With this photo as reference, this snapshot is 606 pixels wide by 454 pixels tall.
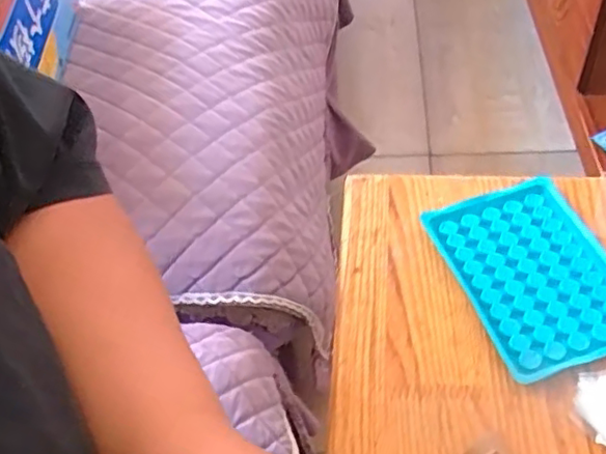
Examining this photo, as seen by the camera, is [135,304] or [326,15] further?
[326,15]

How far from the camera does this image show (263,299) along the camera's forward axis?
1.986ft

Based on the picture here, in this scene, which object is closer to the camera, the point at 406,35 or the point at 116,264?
the point at 116,264

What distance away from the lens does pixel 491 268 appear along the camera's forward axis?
0.379 meters

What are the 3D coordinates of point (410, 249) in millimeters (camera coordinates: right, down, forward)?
(70, 15, 403)

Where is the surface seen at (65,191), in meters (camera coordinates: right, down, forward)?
(-0.116, -0.016, 0.327)

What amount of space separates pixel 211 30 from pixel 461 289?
1.651ft

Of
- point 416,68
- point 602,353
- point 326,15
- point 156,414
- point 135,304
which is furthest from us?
point 416,68

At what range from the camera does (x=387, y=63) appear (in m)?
1.465

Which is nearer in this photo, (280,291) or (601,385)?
(601,385)

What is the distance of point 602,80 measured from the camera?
3.356 feet

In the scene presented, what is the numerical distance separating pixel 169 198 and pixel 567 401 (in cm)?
41.8

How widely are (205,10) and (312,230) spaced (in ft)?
0.963

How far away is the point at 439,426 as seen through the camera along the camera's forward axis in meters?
0.324

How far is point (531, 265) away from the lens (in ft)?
1.241

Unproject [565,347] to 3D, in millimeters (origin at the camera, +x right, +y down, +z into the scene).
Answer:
(148, 68, 339)

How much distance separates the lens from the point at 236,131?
674mm

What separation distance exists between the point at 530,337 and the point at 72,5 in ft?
2.203

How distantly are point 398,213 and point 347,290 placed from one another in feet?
0.238

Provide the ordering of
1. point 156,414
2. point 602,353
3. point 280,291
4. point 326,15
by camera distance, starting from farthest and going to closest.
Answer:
point 326,15, point 280,291, point 602,353, point 156,414

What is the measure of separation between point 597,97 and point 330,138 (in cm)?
45.3

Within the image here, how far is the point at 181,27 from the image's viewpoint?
29.53 inches

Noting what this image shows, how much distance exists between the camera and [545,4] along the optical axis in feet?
3.905
